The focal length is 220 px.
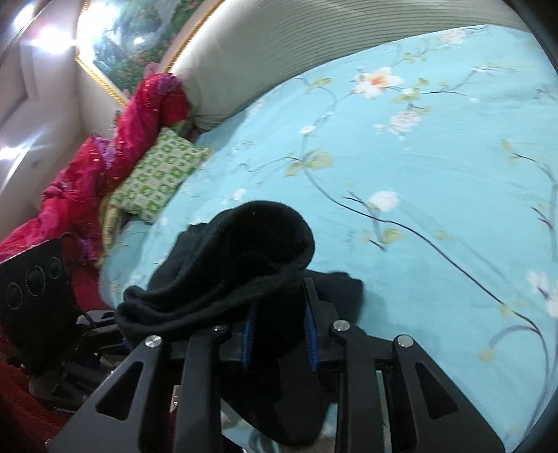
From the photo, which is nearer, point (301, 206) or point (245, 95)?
point (301, 206)

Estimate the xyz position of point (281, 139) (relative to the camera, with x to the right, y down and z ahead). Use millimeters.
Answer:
(10, -177, 387)

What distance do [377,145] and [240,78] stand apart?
1.828 ft

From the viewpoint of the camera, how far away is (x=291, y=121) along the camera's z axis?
0.404 m

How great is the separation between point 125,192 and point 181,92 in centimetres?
42.1

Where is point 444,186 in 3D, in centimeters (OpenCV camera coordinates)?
(13.7, -3.7, 13.4)

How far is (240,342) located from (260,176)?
0.311 metres

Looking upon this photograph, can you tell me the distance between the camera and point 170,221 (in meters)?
0.535

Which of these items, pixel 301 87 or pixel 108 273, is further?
pixel 108 273

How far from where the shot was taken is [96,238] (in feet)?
1.784

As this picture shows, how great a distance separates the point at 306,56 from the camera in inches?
16.53

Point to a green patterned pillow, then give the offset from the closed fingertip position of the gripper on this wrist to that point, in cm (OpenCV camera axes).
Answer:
(157, 174), offset (-40.1, -22.8, 49.6)

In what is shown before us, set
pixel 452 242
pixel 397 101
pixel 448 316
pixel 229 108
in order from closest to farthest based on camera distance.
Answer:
pixel 448 316 < pixel 452 242 < pixel 397 101 < pixel 229 108

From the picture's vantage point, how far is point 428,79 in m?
0.209

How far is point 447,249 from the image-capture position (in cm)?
10.7

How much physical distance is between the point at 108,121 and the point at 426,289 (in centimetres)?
203.4

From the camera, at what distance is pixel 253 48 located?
44.7 centimetres

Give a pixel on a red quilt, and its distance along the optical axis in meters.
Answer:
(105,157), 0.567 meters

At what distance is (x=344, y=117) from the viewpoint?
0.300 m

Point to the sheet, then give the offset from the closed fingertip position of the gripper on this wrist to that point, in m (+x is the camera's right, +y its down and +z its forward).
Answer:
(419, 174), offset (0.130, -0.089, 0.033)
